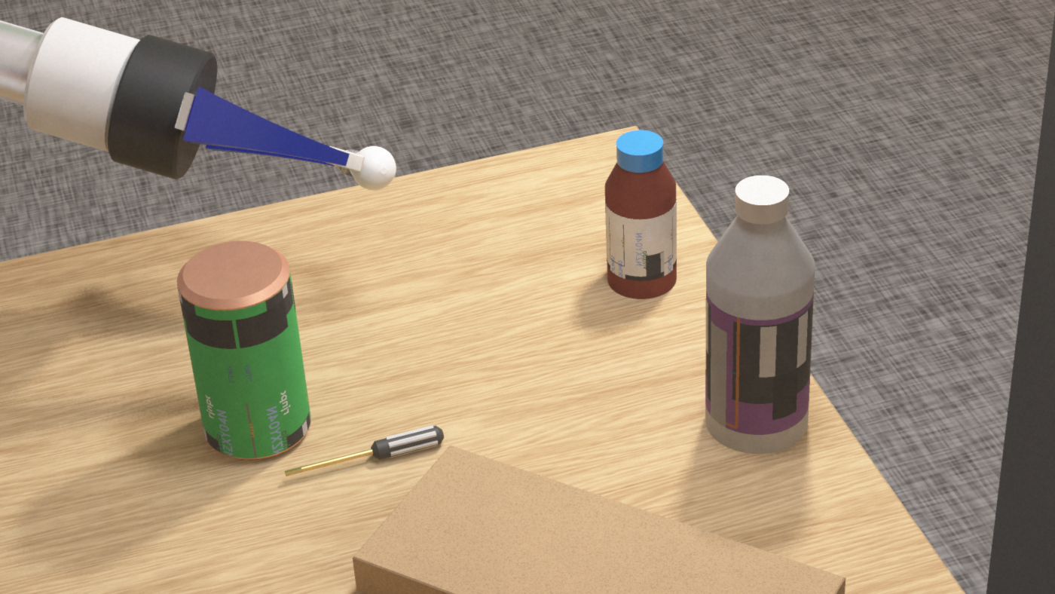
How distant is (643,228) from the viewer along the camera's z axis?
134.3 centimetres

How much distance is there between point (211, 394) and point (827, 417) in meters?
0.372

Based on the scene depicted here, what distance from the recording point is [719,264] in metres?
1.191

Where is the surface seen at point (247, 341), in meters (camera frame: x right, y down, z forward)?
(-0.162, 0.026, 1.208)

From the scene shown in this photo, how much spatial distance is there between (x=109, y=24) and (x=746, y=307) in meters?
2.018

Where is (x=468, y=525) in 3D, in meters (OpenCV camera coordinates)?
(-0.033, 0.128, 1.172)

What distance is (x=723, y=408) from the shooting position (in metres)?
1.240

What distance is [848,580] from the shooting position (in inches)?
45.68

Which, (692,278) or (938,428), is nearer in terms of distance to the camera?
(692,278)

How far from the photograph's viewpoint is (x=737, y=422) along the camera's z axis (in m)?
1.238

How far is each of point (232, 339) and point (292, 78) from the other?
1708 mm

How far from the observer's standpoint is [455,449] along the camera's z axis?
1224 mm

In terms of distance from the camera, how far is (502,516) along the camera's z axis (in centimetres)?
117.6

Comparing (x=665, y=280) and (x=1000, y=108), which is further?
(x=1000, y=108)

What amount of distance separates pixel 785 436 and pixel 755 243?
0.448 ft

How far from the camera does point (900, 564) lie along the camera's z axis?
1.168 m

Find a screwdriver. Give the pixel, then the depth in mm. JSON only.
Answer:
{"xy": [386, 448], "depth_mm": 1253}

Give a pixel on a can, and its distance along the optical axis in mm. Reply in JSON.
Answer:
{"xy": [245, 349], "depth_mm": 1211}

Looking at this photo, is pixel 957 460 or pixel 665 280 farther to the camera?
pixel 957 460
